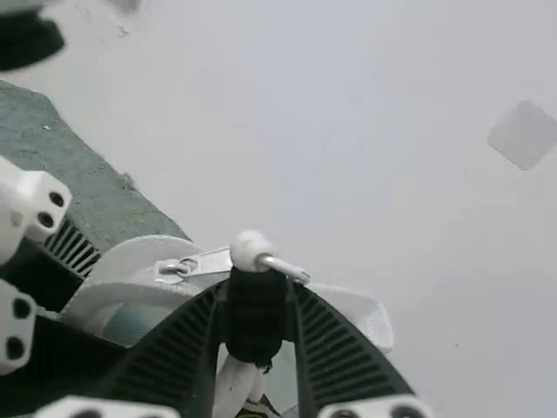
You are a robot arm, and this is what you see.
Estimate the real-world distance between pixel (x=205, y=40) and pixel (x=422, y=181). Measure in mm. Around 334 mm.
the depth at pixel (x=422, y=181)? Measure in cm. Approximately 43.2 cm.
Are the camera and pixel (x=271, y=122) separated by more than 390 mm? Yes
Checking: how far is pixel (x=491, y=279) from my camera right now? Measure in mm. It's 413 mm away.
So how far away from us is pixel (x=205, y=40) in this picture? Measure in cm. 52.2 cm, roughly.
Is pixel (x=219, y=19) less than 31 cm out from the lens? No
